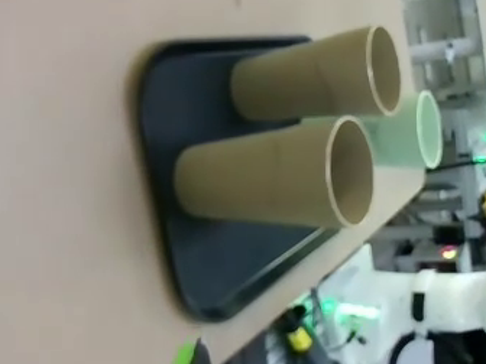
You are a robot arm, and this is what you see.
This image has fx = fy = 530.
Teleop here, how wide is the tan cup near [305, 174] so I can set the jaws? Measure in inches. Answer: around 2.8 inches
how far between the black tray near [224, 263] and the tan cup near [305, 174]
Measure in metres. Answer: around 0.183 metres
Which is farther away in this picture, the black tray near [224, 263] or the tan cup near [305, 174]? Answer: the black tray
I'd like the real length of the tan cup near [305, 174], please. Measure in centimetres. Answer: around 16.7 centimetres
